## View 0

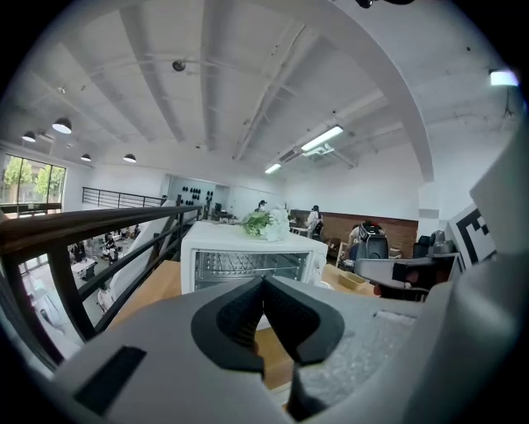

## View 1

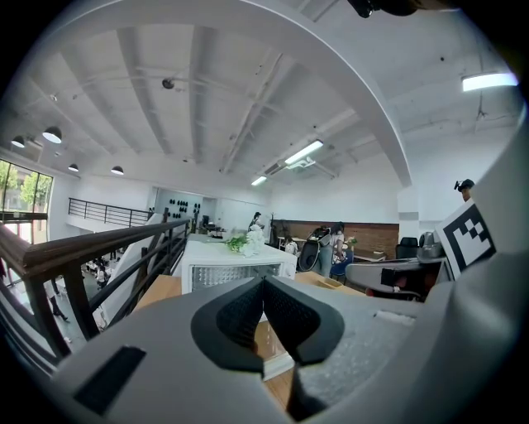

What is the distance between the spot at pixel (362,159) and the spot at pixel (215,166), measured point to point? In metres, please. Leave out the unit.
5.73
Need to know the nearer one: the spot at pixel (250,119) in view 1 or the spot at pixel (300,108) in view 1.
spot at pixel (300,108) in view 1
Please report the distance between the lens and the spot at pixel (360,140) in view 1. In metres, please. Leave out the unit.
2.19
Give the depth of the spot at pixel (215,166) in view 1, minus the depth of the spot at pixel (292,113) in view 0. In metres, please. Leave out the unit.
3.06
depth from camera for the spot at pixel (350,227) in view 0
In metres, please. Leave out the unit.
2.92
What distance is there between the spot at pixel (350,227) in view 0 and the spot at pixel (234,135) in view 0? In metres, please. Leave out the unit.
4.66
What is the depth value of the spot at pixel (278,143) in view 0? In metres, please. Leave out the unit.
3.88
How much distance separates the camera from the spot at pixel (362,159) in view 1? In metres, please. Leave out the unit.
2.68
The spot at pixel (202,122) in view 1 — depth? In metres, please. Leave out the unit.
2.85
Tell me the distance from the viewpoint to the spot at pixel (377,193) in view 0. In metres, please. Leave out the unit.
2.32
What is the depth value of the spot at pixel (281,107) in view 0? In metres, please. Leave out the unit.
2.36
